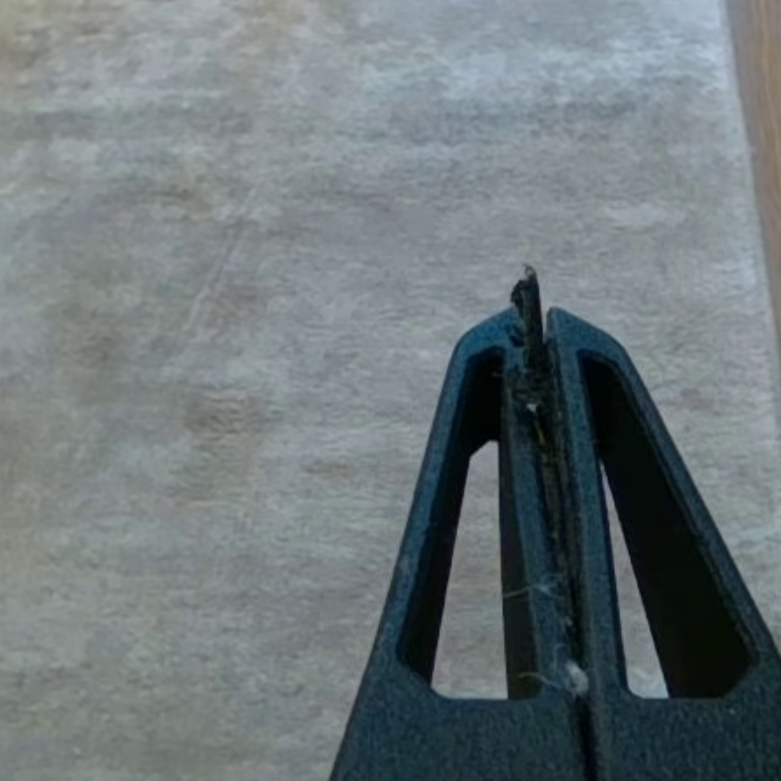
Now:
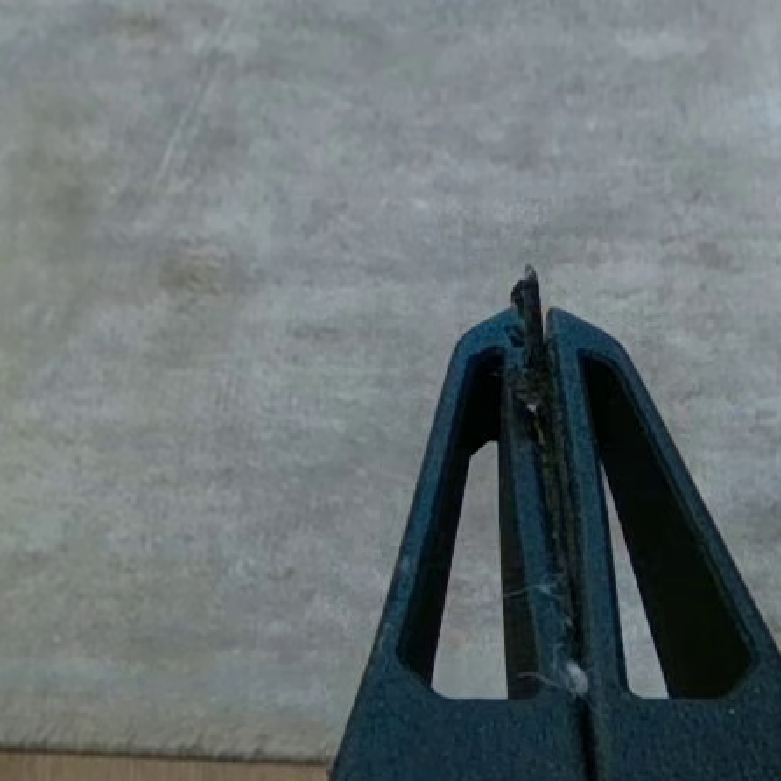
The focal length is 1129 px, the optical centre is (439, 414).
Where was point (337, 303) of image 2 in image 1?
[347, 442]
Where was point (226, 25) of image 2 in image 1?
[251, 196]
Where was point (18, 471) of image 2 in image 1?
[46, 594]
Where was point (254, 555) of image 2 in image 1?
[266, 674]
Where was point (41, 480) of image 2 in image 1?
[67, 603]
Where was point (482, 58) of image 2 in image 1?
[482, 226]
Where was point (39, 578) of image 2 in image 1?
[61, 695]
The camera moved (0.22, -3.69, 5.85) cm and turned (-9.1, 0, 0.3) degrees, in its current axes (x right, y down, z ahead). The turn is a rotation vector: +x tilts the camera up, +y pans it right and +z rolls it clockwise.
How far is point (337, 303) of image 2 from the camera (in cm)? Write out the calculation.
Same point in image 1: (347, 442)
Lens distortion: small
Corrected for the turn = (347, 442) rotated by (9.1, 0, -0.3) degrees = (346, 262)
Shift in y = 262 − 303 = -41 px
Pixels from centre = 262 − 414 = -152 px
Depth = (focal length × move down − pixels from centre × move ahead) / shift = (1129 × (-3.69) − (-152) × 5.85) / (-41) = (-4166.01 − (-889.2)) / (-41) = -3276.81 / (-41) = 79.9 cm
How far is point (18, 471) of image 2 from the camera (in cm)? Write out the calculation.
Same point in image 1: (46, 594)
Lens distortion: small
Corrected for the turn = (46, 594) rotated by (9.1, 0, -0.3) degrees = (51, 415)
Shift in y = 415 − 471 = -56 px
Pixels from centre = 415 − 414 = 1 px
Depth = (focal length × move down − pixels from centre × move ahead) / shift = (1129 × (-3.69) − 1 × 5.85) / (-56) = (-4166.01 − 5.85) / (-56) = -4171.86 / (-56) = 74.5 cm
